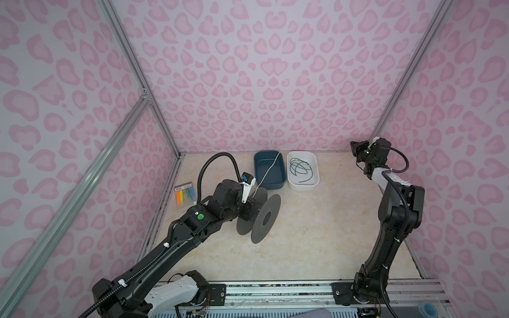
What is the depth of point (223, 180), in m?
0.55
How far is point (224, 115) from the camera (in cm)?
107.0
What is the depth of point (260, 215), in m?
0.65
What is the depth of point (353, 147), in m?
0.92
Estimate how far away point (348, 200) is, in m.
1.03
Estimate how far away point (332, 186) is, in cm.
107.6
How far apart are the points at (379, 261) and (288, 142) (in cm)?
77.4
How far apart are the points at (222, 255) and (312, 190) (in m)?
0.54
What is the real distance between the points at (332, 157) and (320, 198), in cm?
33.2
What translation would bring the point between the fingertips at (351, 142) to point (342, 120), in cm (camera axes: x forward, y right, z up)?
9.9, -0.6, 13.4
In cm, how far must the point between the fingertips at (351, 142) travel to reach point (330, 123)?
17.7
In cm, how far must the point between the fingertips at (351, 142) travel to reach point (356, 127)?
18.8
